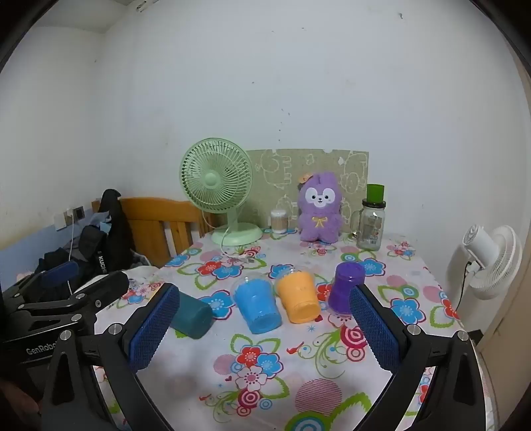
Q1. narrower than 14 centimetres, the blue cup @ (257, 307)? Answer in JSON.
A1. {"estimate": true}

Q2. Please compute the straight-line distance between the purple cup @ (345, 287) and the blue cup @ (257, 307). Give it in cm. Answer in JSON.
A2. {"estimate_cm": 14.6}

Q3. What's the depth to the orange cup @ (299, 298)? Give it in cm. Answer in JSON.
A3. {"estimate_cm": 30.5}

